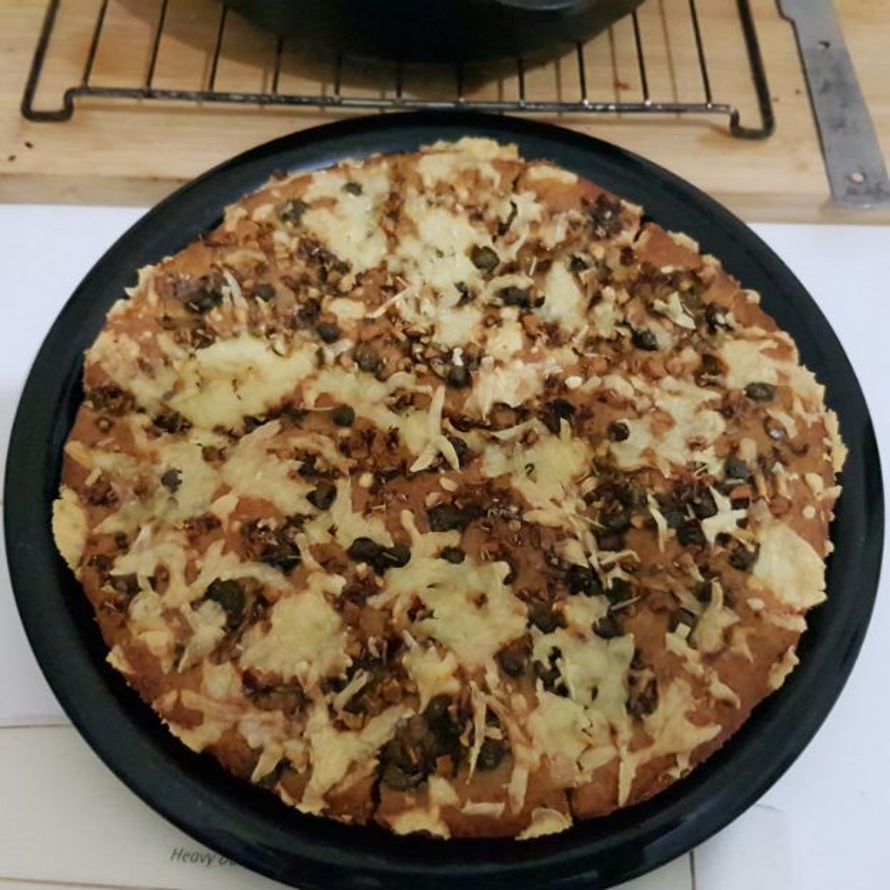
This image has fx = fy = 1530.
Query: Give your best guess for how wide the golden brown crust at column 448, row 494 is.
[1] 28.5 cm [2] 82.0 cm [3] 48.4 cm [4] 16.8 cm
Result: 1
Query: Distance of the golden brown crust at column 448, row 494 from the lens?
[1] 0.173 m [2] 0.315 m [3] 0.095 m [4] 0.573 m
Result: 4
